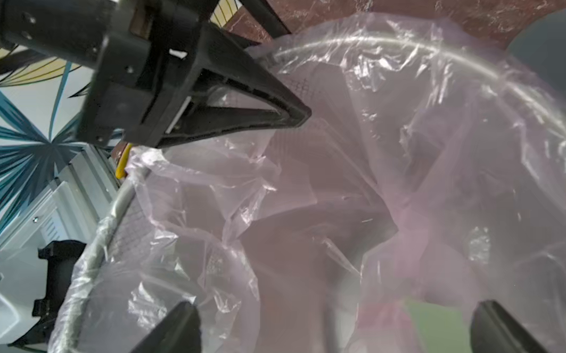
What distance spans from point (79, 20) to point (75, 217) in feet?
1.859

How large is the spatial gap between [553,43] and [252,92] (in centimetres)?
37.6

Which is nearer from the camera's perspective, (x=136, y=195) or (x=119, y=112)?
(x=119, y=112)

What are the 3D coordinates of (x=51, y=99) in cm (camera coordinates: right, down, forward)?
(-36.1, -11.9, 61.3)

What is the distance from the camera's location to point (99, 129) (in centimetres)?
16.0

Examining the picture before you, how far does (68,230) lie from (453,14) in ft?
2.152

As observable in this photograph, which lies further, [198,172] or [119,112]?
[198,172]

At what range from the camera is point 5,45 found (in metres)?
0.152

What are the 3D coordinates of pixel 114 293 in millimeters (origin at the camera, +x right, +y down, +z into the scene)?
(-80, 51, 201)

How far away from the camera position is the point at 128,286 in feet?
0.668

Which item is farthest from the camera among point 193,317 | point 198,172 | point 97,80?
point 198,172

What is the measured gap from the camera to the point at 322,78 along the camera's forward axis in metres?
0.180

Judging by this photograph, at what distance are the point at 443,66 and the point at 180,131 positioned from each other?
0.125 m

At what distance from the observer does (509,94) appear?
0.396ft

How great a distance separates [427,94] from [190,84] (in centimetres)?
10.3

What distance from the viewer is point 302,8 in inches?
22.09

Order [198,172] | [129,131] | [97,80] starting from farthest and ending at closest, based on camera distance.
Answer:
1. [198,172]
2. [129,131]
3. [97,80]

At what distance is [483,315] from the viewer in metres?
0.089

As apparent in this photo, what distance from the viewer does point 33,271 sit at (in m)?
0.380

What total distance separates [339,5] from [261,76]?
431mm

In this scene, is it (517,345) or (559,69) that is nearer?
(517,345)

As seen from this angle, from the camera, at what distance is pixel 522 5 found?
389 millimetres

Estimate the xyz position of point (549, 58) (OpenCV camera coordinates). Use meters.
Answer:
(0.296, -0.120, 0.346)
